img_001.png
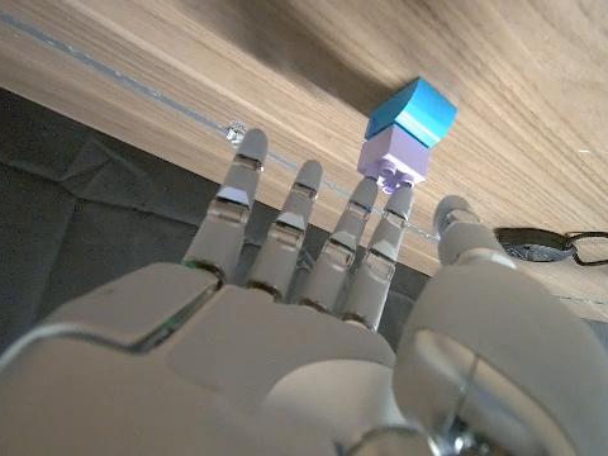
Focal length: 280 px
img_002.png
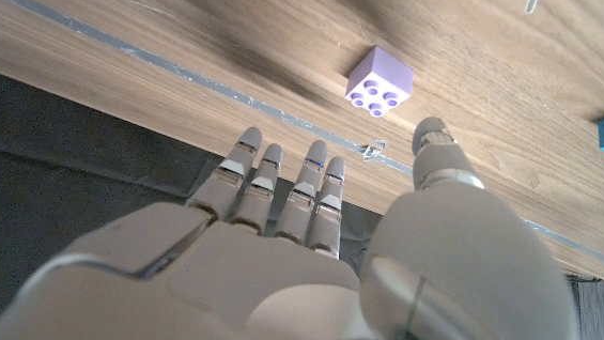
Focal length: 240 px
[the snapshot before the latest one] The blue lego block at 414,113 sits 14 cm from the camera.
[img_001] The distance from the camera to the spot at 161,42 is 21 cm.
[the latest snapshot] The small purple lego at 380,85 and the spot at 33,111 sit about 57 cm from each other.
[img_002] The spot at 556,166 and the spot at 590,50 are 13 cm apart.
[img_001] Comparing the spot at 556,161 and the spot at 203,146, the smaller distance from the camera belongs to the spot at 556,161.
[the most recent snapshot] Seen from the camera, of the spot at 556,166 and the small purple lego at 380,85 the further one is the spot at 556,166.
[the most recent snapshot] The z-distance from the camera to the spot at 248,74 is 21 cm.
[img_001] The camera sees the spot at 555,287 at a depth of 42 cm.
